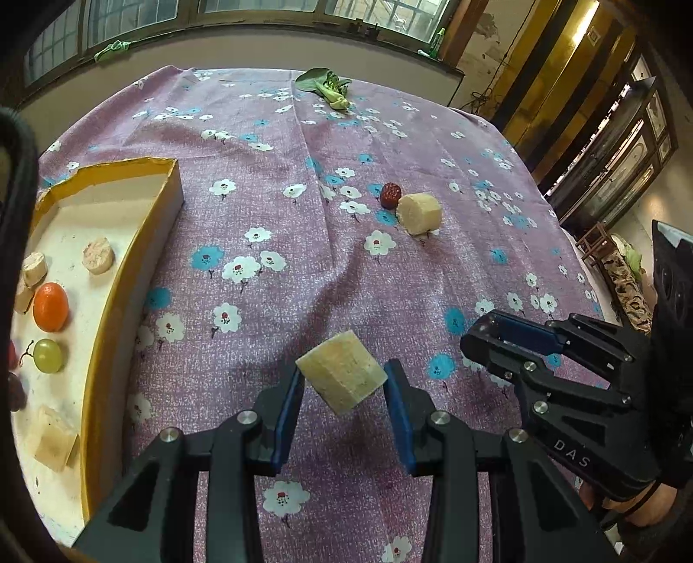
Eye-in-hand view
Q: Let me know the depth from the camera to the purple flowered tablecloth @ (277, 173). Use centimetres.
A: Roughly 23.0 cm.
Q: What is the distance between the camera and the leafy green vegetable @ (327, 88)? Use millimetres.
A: Roughly 355 mm.
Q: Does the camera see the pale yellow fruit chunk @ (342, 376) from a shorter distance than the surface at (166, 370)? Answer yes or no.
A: Yes.
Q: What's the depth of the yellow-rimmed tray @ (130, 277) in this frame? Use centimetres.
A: Roughly 11.5 cm.
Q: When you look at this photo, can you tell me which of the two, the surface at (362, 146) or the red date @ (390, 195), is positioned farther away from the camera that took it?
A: The surface at (362, 146).
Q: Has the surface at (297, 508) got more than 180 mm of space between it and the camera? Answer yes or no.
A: No.
